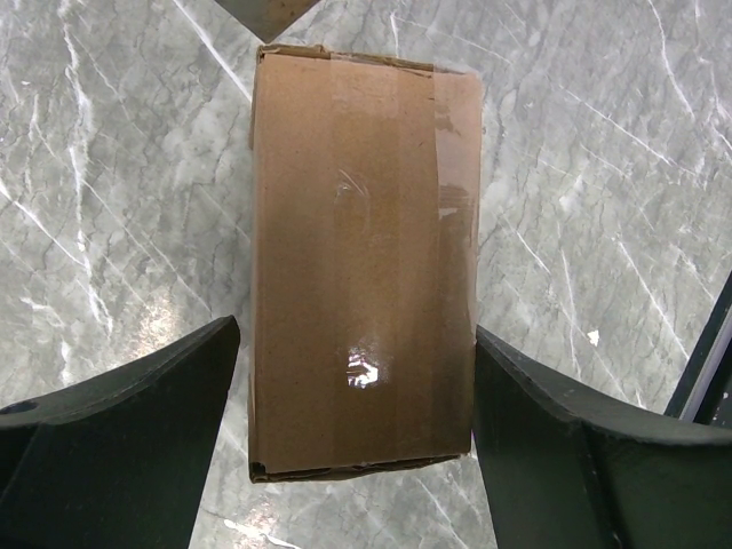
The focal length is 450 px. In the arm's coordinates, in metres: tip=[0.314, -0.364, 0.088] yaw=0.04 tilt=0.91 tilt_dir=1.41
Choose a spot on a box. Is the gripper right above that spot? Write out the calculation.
Box: at (367, 140)
Spot straight below the gripper: (346, 330)
Gap right in the image ~ -0.003 m
Gap up in the image ~ 0.053 m
Image right, in the arm's axes = (cos(yaw), sin(yaw)) = (cos(0.04), sin(0.04)) = (0.999, 0.040)
Image up, in the arm's axes = (-sin(yaw), cos(yaw)) = (-0.040, 0.999)
Move = gap right * image right + gap up * image up = -0.003 * (0.999, 0.040) + 0.053 * (-0.040, 0.999) = (-0.005, 0.053) m
New position = tip + move = (0.314, -0.364) + (-0.005, 0.053) = (0.309, -0.311) m
Length of the move = sqrt((-0.005)**2 + 0.053**2) = 0.053 m
Lined up (within 0.02 m)? 0.053 >= 0.02, so no
